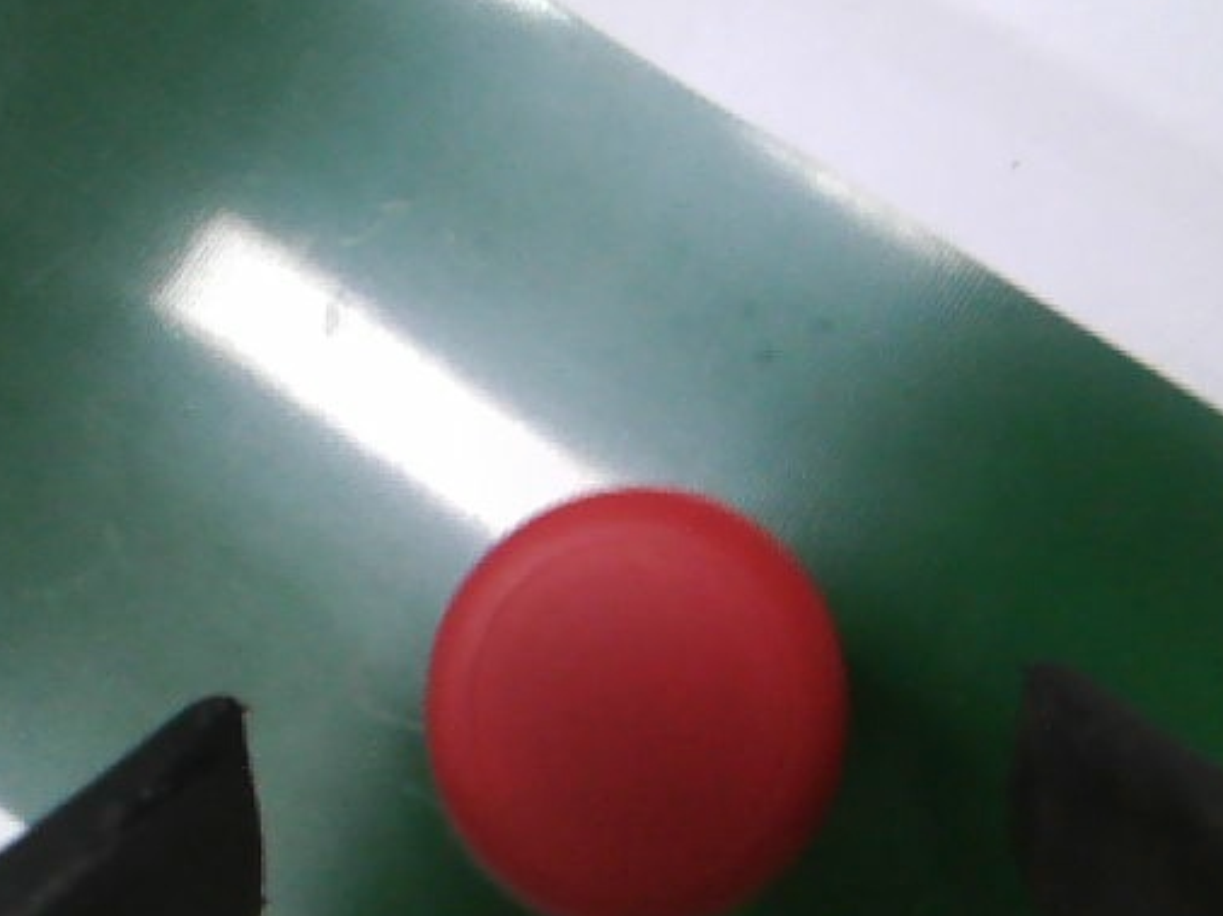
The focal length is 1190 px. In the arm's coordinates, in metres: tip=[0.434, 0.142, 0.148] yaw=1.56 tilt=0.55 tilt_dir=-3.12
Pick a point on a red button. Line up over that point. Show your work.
Red button: pixel (636, 702)
Spot straight below the gripper: (651, 777)
Gap right in the picture ~ -0.001 m
Gap up in the picture ~ 0.007 m
Picture right, in the arm's axes = (cos(yaw), sin(yaw)) = (cos(1.56), sin(1.56)) = (0.011, 1.000)
Picture up, in the arm's axes = (-sin(yaw), cos(yaw)) = (-1.000, 0.011)
Move = gap right * picture right + gap up * picture up = -0.001 * (0.011, 1.000) + 0.007 * (-1.000, 0.011) = (-0.007, -0.001) m
Target = tip + move = (0.434, 0.142) + (-0.007, -0.001) = (0.427, 0.141) m
Distance to move = sqrt((-0.007)**2 + (-0.001)**2) = 0.007 m
Lined up to begin with (within 0.02 m)? 0.007 < 0.02, so yes
